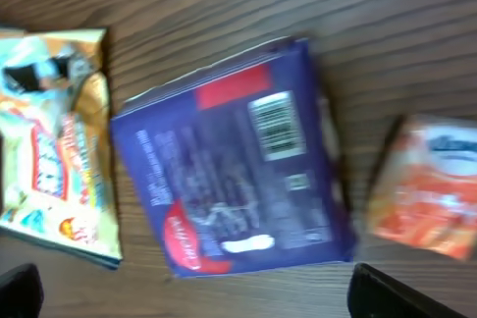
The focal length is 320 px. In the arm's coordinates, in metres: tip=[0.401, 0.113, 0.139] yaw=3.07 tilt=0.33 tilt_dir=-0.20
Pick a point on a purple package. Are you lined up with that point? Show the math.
Purple package: at (226, 137)
Where the gripper would land: (246, 172)
Offset right in the picture ≈ -0.011 m
Offset up in the picture ≈ 0.018 m
Picture right, in the arm's axes = (cos(yaw), sin(yaw)) = (cos(3.07), sin(3.07)) = (-0.997, 0.072)
Picture up, in the arm's axes = (-sin(yaw), cos(yaw)) = (-0.072, -0.997)
Move = offset right · picture right + offset up · picture up = -0.011 · (-0.997, 0.072) + 0.018 · (-0.072, -0.997) = (0.010, -0.019) m
New position = tip + move = (0.401, 0.113) + (0.010, -0.019) = (0.411, 0.094) m
Length of the move = √(0.010² + (-0.019)²) = 0.021 m
Lined up (within 0.02 m)? 0.021 ≥ 0.02, so no
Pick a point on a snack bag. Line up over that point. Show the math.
Snack bag: at (444, 177)
Where the gripper would land: (246, 172)
Offset right in the picture ≈ 0.099 m
Offset up in the picture ≈ 0.001 m
Picture right, in the arm's axes = (cos(yaw), sin(yaw)) = (cos(3.07), sin(3.07)) = (-0.997, 0.072)
Picture up, in the arm's axes = (-sin(yaw), cos(yaw)) = (-0.072, -0.997)
Move = offset right · picture right + offset up · picture up = 0.099 · (-0.997, 0.072) + 0.001 · (-0.072, -0.997) = (-0.099, 0.006) m
New position = tip + move = (0.401, 0.113) + (-0.099, 0.006) = (0.302, 0.119) m
Length of the move = √((-0.099)² + 0.006²) = 0.099 m
Lined up before the move (within 0.02 m)? 0.099 ≥ 0.02, so no
